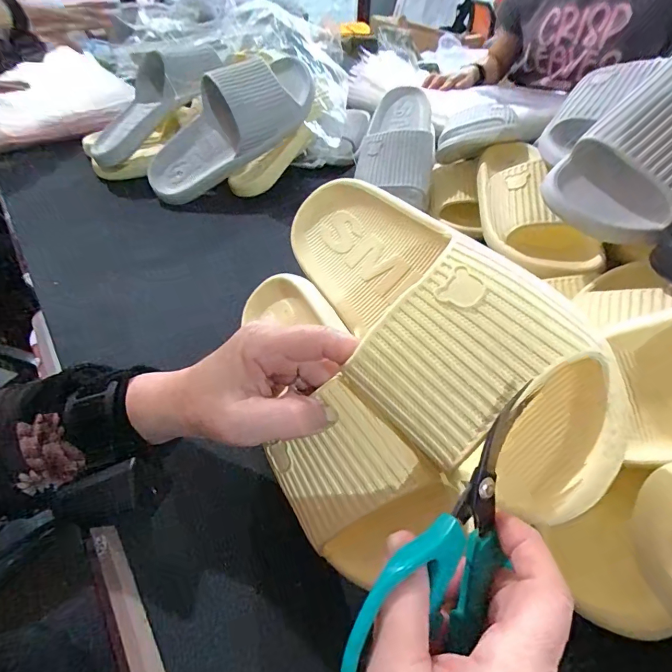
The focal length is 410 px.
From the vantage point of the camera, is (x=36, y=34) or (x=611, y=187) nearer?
(x=611, y=187)

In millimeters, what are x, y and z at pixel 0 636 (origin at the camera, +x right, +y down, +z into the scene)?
(-200, 180, 245)

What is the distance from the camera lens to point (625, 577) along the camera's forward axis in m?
0.220

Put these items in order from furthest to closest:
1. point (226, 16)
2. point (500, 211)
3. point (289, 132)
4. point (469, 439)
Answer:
point (226, 16), point (289, 132), point (500, 211), point (469, 439)

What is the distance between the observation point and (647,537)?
19.7cm

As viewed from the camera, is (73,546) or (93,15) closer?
(73,546)

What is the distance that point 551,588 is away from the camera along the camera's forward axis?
154 millimetres

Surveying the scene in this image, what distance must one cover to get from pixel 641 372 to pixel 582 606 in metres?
0.133

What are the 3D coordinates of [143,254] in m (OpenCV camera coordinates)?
(-0.324, -0.137, 0.692)

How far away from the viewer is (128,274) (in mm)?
731

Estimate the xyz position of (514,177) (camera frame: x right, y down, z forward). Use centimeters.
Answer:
(18.8, -16.6, 43.2)

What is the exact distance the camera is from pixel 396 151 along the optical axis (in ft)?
1.865

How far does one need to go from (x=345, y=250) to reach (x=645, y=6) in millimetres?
1059

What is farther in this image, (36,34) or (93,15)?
(93,15)

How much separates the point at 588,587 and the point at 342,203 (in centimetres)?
28.0

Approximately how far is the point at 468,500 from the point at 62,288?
2.705 ft

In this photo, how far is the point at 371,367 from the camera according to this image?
20.4cm

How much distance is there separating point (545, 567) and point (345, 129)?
0.667m

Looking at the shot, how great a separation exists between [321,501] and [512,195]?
0.365 m

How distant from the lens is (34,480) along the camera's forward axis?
268 millimetres

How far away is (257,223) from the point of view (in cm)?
62.8

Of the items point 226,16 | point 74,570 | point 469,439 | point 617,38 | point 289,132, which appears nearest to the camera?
point 469,439

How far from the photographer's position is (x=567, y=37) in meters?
0.950
